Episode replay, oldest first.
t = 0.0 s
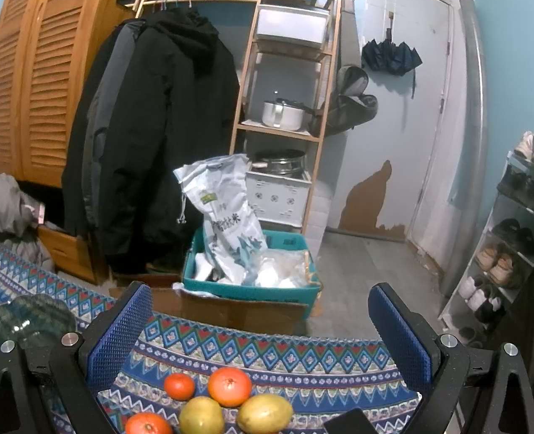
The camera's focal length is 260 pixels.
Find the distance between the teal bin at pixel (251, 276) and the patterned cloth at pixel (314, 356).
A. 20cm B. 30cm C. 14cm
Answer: B. 30cm
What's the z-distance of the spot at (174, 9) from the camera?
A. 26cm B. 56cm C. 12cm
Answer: B. 56cm
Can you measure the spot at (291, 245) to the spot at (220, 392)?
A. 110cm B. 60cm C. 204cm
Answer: B. 60cm
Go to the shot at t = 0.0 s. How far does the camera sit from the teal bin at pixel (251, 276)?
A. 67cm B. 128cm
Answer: A. 67cm
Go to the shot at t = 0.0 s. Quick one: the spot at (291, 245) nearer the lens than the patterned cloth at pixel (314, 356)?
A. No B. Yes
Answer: A. No
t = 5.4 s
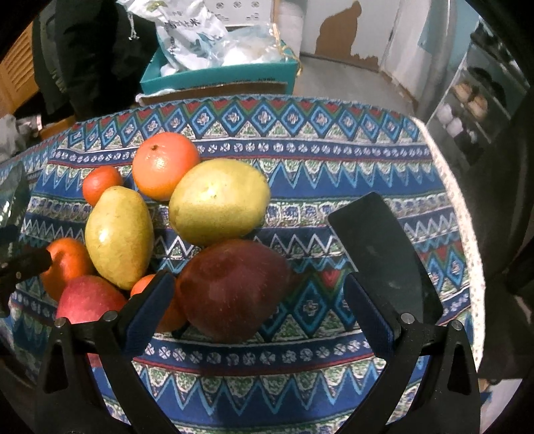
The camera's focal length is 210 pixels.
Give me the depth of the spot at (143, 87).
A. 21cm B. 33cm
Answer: B. 33cm
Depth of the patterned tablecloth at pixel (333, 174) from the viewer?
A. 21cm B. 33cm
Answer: A. 21cm
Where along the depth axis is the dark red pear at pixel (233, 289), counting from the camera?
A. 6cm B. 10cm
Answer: B. 10cm
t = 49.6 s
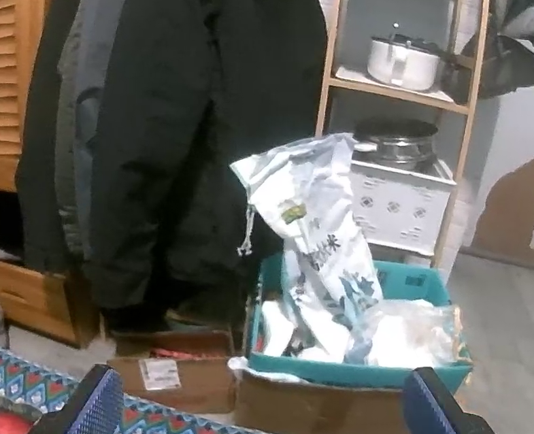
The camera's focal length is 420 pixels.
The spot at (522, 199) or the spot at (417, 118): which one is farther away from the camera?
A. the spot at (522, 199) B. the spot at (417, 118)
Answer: A. the spot at (522, 199)
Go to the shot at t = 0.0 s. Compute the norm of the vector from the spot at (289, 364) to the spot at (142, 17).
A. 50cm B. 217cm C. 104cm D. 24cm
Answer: C. 104cm
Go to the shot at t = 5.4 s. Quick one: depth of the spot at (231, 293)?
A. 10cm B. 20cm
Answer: A. 10cm
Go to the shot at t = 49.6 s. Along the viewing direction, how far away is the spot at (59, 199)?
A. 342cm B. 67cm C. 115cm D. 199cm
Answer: B. 67cm
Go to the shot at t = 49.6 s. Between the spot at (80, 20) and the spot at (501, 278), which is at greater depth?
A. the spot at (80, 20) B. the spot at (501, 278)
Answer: B. the spot at (501, 278)
